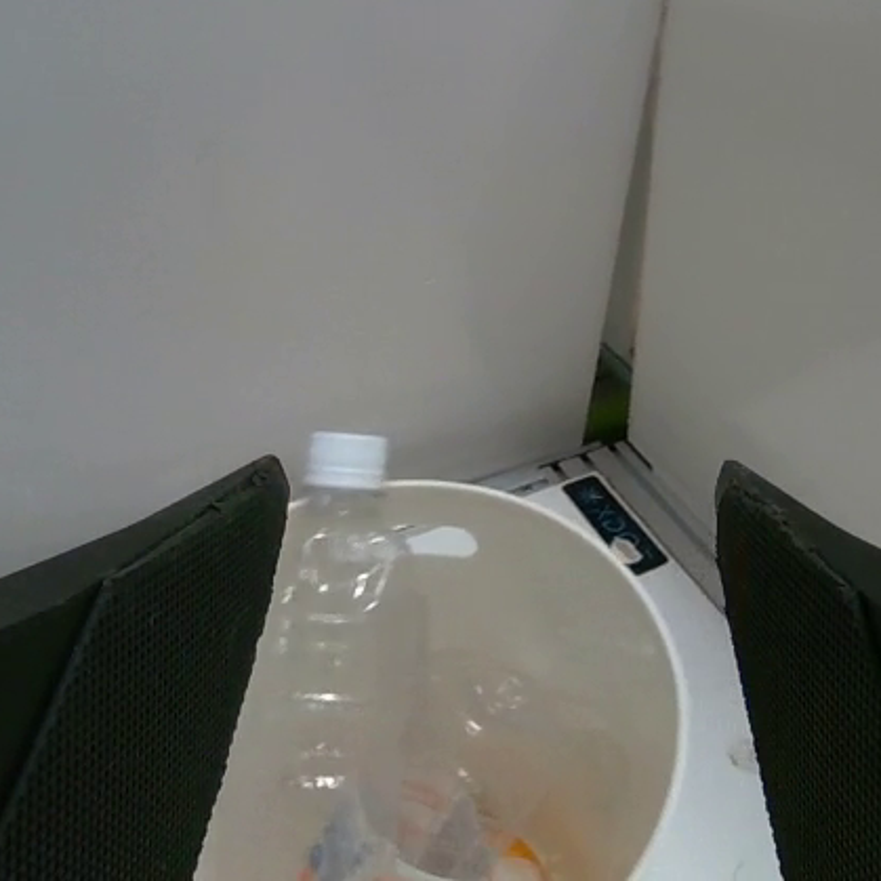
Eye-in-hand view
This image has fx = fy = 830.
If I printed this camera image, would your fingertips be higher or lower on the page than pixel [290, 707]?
Higher
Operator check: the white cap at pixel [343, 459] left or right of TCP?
Left
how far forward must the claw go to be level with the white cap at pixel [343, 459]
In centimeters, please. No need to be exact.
Approx. 10 centimeters
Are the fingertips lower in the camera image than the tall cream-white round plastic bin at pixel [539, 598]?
No
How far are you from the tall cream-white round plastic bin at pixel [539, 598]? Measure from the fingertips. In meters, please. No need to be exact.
Approx. 0.20 meters
